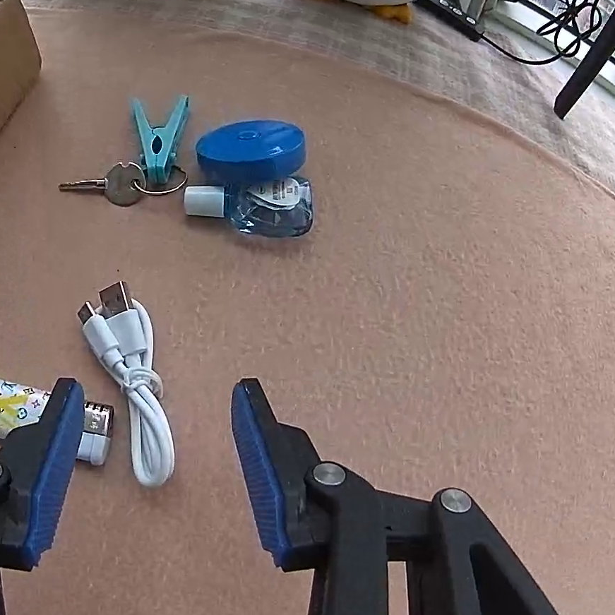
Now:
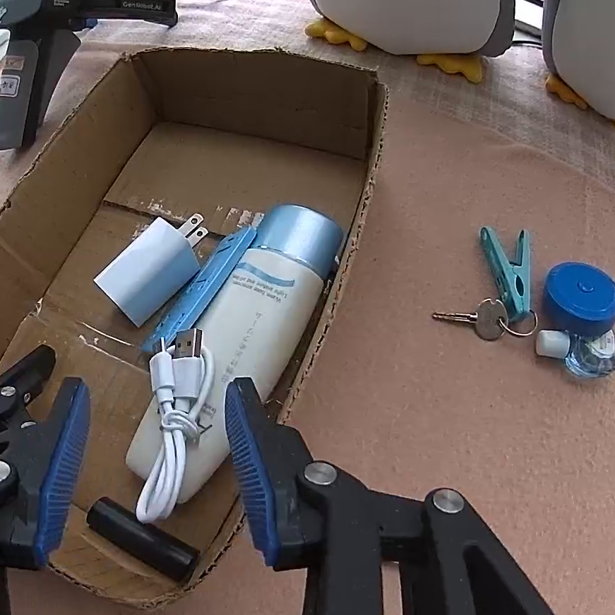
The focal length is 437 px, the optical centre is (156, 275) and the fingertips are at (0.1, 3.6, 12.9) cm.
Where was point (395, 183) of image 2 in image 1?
[54, 82]
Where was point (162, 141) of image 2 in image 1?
out of view
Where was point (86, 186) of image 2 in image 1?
out of view
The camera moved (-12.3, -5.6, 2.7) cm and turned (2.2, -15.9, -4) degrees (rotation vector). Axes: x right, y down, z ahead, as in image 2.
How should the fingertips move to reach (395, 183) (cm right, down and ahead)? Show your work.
Match in image 1: (54, 82)
Lens distortion: too large to triangulate
Depth ≈ 22.4 cm
Right of the camera ≈ 13.9 cm
Down from the camera ≈ -5.4 cm
From the fingertips = (right, down, depth) - fingertips = (13.9, -5.4, 22.4) - (0.1, 3.6, 12.9) = (13.8, -9.0, 9.5) cm
Would closing now pinch that exact spot? no
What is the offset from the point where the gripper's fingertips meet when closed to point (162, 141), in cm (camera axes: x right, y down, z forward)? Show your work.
Match in image 1: out of view, so can't triangulate
Depth ≈ 28.5 cm
Right of the camera ≈ 0.4 cm
Down from the camera ≈ -9.1 cm
From the fingertips = (right, down, depth) - fingertips = (0.4, -9.1, 28.5) - (0.1, 3.6, 12.9) = (0.3, -12.7, 15.6) cm
Would closing now pinch that exact spot? no
